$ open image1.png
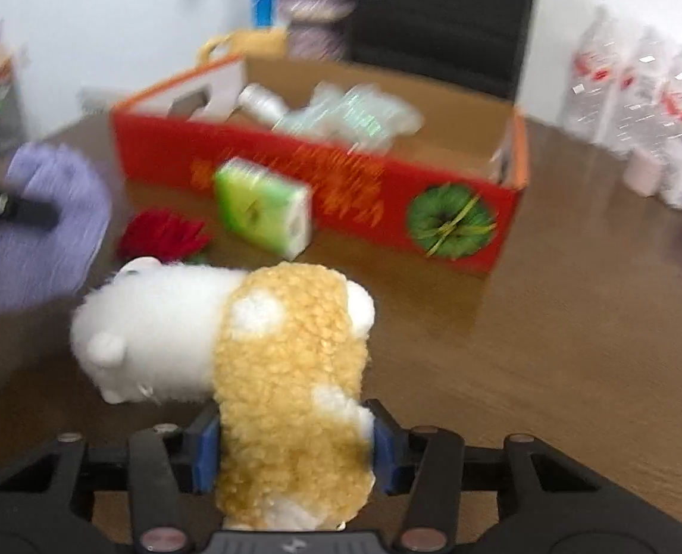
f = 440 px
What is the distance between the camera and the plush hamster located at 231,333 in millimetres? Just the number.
132
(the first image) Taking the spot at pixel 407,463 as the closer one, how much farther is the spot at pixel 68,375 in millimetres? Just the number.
111
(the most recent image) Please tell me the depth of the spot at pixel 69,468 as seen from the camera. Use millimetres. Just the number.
66
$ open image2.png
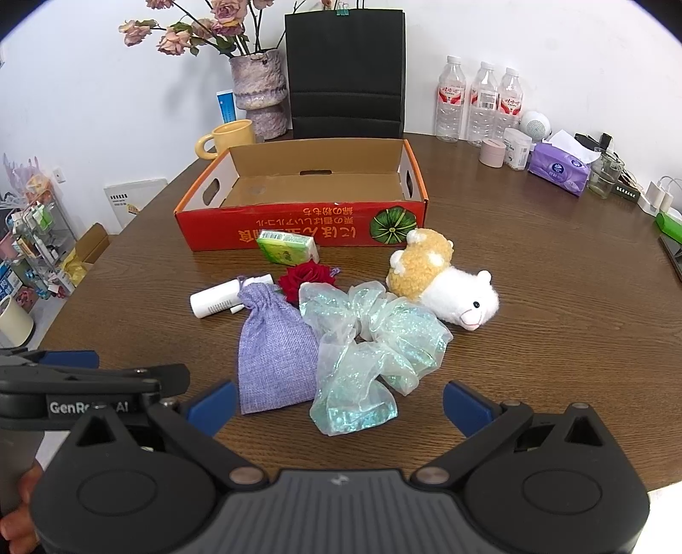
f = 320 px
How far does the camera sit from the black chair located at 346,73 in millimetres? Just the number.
535
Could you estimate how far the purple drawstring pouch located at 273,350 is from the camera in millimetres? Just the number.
285
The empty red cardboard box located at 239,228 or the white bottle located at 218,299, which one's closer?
white bottle
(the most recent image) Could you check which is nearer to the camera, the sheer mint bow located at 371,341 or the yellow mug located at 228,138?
sheer mint bow
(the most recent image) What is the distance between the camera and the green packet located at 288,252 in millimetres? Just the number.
360
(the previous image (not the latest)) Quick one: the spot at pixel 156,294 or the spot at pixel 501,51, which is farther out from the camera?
spot at pixel 501,51
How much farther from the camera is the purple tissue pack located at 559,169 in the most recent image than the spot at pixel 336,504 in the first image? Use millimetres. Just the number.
402
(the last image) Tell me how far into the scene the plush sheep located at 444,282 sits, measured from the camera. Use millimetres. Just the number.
299
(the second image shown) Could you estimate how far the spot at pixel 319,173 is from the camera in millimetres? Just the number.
553
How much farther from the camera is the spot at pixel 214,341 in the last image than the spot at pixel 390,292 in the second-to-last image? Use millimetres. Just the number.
43
